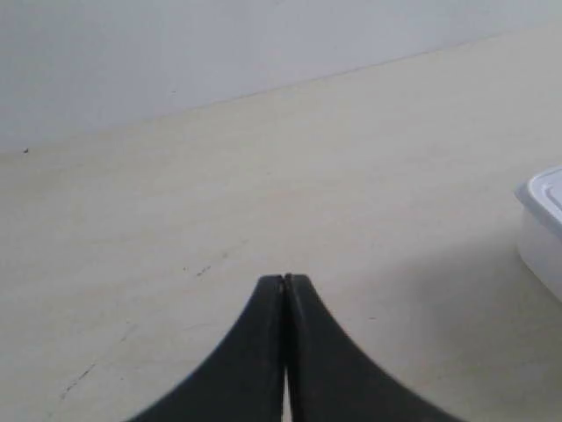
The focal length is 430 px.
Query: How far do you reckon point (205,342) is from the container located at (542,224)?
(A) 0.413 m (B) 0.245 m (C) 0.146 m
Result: B
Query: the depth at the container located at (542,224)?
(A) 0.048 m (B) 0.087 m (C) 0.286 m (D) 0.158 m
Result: C
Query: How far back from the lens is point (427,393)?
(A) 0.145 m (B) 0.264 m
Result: B
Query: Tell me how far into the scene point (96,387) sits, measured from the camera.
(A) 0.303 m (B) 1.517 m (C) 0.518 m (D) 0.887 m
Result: A
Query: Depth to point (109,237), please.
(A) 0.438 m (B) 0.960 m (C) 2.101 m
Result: A
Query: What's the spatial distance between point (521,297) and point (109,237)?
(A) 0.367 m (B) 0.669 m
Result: A
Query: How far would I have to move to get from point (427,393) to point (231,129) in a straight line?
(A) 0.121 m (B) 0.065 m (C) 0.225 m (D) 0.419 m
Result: D
